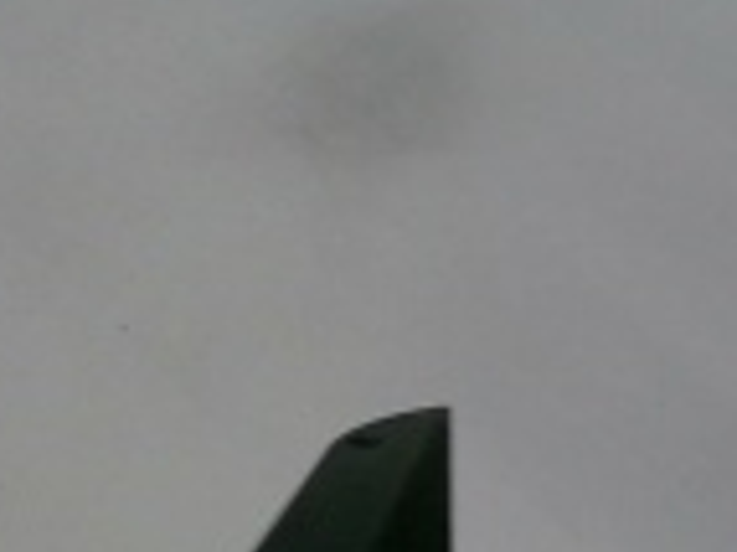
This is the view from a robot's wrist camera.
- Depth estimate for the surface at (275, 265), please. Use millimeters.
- About 276 millimeters from the camera.
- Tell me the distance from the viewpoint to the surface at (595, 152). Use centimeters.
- I'd say 25.6 centimeters.
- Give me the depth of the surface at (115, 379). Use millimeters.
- Roughly 277 millimeters from the viewpoint.
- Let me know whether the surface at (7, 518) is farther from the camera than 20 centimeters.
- yes
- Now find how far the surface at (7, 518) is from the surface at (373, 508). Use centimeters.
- About 20.2 centimeters apart.
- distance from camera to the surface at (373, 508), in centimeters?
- Around 8.6 centimeters.
